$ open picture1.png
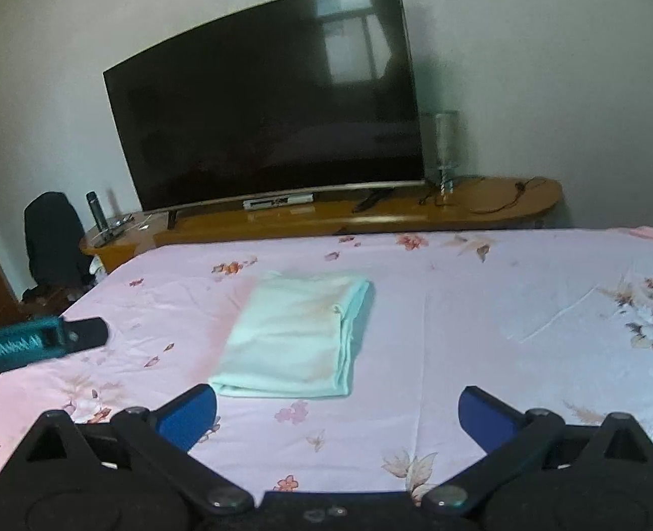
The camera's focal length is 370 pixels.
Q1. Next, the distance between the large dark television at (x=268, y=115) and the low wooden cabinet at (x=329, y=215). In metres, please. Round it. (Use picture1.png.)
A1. 0.4 m.

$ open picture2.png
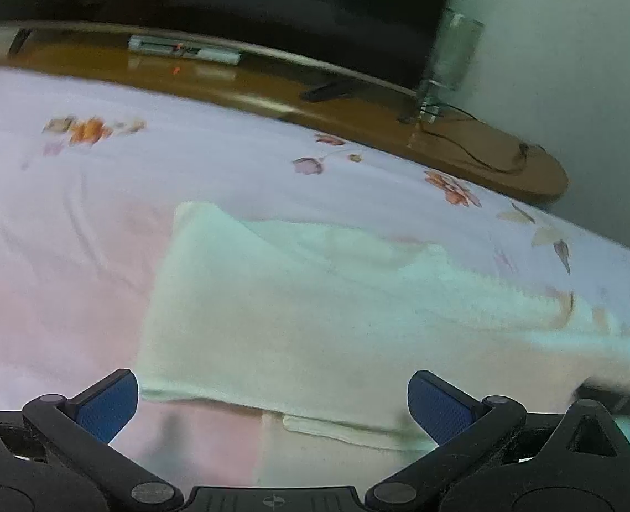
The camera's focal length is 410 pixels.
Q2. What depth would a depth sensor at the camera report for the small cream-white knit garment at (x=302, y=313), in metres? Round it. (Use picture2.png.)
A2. 0.2 m.

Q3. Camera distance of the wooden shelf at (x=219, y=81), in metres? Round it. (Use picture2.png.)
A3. 0.8 m.

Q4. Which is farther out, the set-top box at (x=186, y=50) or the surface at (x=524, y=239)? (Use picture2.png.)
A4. The set-top box at (x=186, y=50).

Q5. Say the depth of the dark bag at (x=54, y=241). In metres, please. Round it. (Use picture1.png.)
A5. 1.9 m.

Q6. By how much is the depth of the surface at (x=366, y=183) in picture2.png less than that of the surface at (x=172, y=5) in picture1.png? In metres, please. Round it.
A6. 0.9 m.

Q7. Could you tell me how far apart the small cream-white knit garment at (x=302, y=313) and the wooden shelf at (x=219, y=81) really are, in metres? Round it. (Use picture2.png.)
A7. 0.7 m.

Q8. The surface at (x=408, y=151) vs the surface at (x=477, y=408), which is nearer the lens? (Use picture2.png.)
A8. The surface at (x=477, y=408).

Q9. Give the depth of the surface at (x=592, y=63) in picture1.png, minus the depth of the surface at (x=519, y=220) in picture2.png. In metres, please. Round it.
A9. 0.5 m.

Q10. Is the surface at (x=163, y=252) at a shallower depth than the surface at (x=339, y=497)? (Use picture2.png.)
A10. No.

